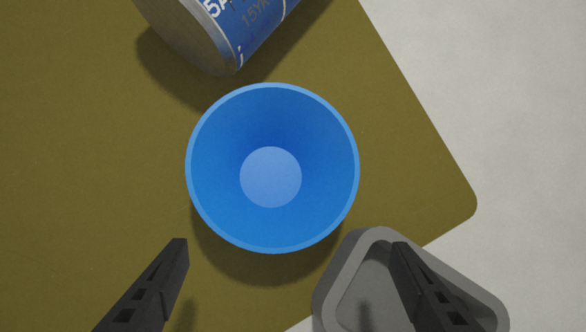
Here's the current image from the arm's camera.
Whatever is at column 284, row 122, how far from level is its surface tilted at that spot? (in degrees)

roughly 60°

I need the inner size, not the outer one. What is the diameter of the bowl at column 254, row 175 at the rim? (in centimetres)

roughly 8.0 centimetres

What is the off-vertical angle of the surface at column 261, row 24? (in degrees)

roughly 14°

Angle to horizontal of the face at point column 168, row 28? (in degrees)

roughly 90°

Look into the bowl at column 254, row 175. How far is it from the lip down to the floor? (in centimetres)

roughly 3.7 centimetres

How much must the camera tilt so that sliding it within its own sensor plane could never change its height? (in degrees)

roughly 13°

